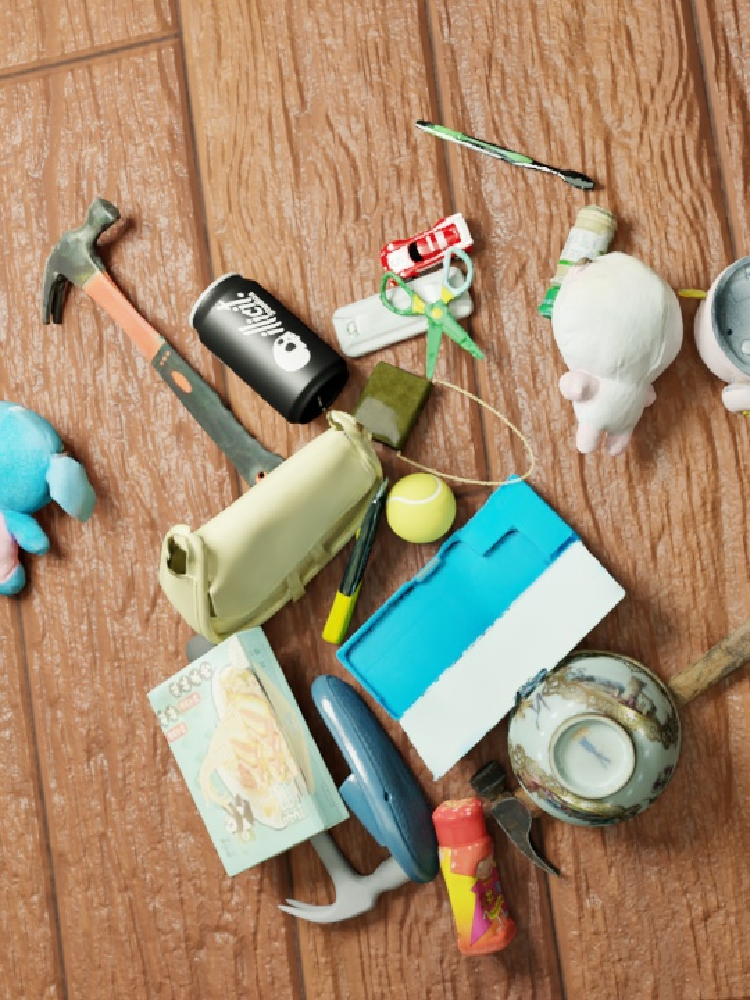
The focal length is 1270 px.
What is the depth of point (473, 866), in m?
1.144
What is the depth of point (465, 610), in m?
1.146
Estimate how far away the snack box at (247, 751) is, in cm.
118.4
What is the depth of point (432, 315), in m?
1.188
